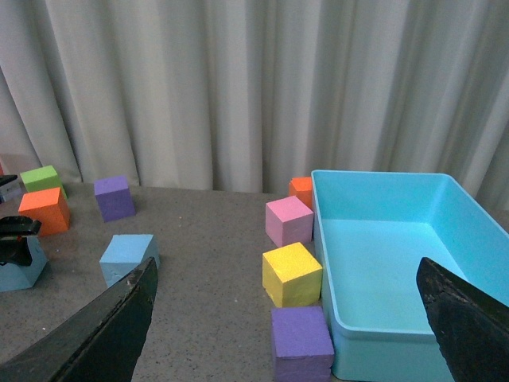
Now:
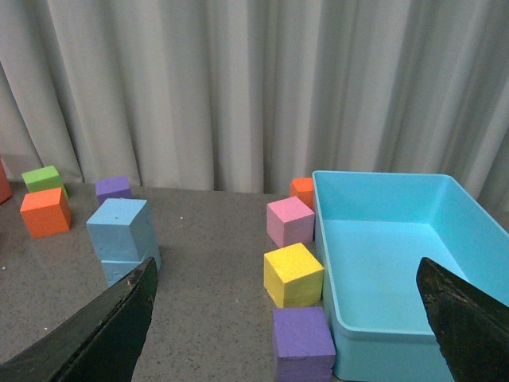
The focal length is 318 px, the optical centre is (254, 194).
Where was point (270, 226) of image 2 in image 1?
[268, 225]
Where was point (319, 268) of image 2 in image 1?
[317, 268]
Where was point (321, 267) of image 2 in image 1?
[320, 267]
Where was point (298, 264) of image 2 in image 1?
[297, 264]
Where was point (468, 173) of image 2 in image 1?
[466, 171]
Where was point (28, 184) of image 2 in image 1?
[26, 183]
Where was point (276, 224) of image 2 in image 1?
[275, 224]
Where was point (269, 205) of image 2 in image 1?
[268, 205]
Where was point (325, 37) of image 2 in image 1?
[324, 36]
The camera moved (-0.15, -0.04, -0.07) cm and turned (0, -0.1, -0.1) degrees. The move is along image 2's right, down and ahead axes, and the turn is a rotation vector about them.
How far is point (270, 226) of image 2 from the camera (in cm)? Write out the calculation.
Match in image 1: (268, 225)
Lens distortion: small
Corrected for the turn = (268, 225) rotated by (0, 0.1, 0.1) degrees = (269, 225)
Parallax in x = 269 - 270 = -1 px, too small to triangulate
Depth by eye ≈ 55.1 cm
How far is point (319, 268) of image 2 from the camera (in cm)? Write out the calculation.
Match in image 1: (317, 268)
Lens distortion: small
Corrected for the turn = (317, 268) rotated by (0, 0.1, 0.1) degrees = (317, 268)
Parallax in x = 317 - 319 = -2 px, too small to triangulate
Depth by eye ≈ 40.6 cm
